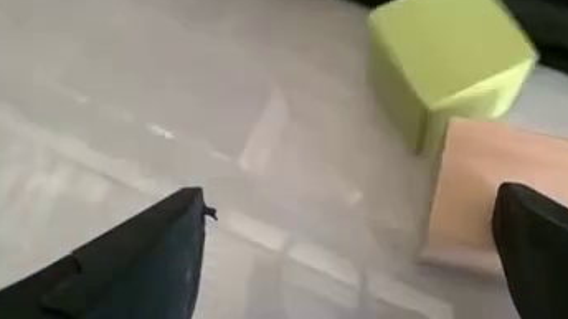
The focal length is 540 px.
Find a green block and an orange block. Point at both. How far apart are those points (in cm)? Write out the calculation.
Green block: pixel (453, 52), depth ≈ 12.1 cm
Orange block: pixel (492, 154), depth ≈ 11.8 cm
Difference across the image ≈ 2.4 cm
Depth difference = 12.1 - 11.8 = 0.3 cm
Straight-line distance = √(difference across the image² + depth difference²) = √(2.4² + 0.3²) = 2.4 cm
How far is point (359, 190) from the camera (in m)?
0.141
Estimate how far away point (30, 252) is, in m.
0.143
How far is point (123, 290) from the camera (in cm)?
6.8
